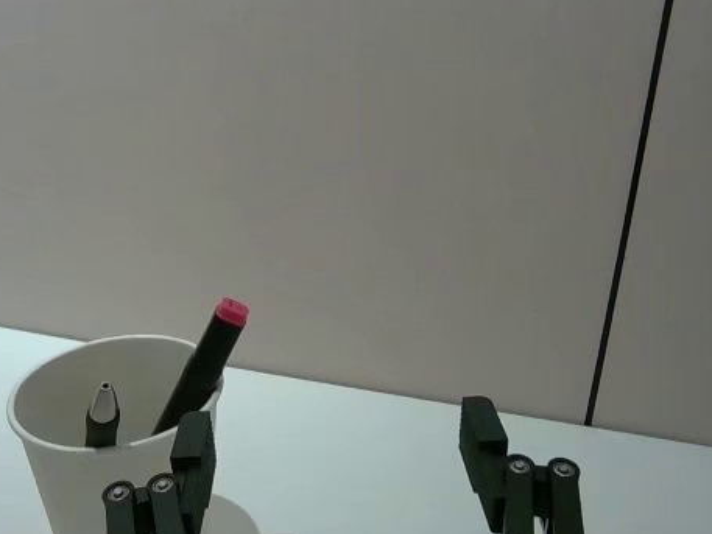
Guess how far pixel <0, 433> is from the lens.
41.5 cm, roughly.
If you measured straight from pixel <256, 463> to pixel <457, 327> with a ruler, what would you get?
Looks like 16.4 cm.
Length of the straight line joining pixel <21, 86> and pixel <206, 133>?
Best guess: 15.1 cm.
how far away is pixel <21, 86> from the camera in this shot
Roughly 43.4 cm.
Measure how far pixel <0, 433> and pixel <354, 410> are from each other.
About 24.9 cm, straight-line.
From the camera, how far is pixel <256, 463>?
Pixel <256, 463> sits about 40.1 cm away.
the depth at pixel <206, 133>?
It's roughly 41.7 cm from the lens.
